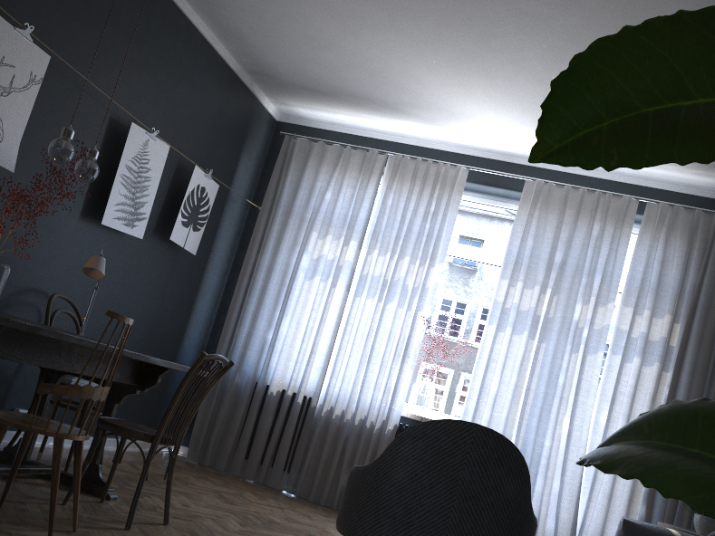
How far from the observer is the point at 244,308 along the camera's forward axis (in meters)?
6.52

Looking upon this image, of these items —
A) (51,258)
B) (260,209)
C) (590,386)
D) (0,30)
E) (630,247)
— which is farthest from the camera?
(260,209)

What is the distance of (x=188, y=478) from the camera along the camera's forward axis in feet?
17.5

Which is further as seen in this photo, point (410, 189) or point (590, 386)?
point (410, 189)

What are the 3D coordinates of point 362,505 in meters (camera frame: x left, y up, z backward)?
(-0.01, -0.75, -2.50)

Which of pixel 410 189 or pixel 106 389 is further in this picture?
pixel 410 189

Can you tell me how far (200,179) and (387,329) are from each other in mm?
1778

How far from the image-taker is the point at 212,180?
601 centimetres

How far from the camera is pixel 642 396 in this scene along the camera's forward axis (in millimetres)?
5492

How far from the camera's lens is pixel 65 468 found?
4.27m

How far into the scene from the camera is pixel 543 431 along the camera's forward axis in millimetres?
5581

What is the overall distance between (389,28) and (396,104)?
1.16 m

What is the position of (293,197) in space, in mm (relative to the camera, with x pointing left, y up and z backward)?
(527, 574, -6614)

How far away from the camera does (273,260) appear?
6523 mm

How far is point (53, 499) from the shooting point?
287cm

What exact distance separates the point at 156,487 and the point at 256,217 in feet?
9.24

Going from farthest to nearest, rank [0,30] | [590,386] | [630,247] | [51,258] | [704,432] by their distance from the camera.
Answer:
[630,247]
[590,386]
[51,258]
[0,30]
[704,432]

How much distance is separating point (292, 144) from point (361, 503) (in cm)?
464

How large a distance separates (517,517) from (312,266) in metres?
4.13

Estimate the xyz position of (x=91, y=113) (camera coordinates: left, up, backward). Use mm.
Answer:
(1560, 906, -4768)

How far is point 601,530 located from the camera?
538 cm

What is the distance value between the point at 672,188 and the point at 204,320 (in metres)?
3.78

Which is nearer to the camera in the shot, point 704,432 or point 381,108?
point 704,432
